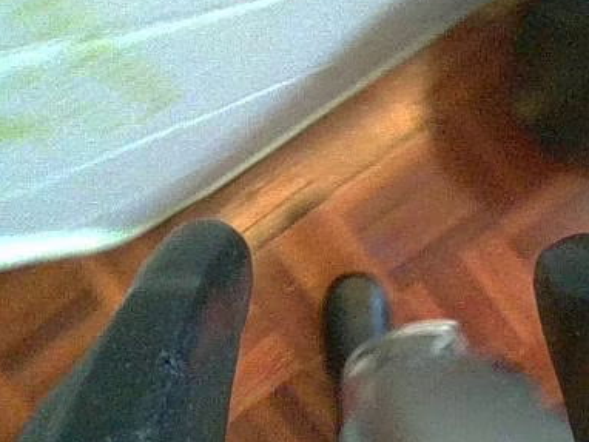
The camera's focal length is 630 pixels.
Prompt: Estimate the distance from the camera to the spot at pixel 326,119.
a) 64.8 cm
b) 116.9 cm
Response: a) 64.8 cm

Prompt: Estimate the distance from the camera to the spot at pixel 191,39.
a) 13.0 cm
b) 24.5 cm
Response: b) 24.5 cm

Prompt: Estimate the distance from the camera to the spot at pixel 3,347.
a) 66.4 cm
b) 103.3 cm
c) 249.5 cm
d) 160.5 cm
Response: a) 66.4 cm

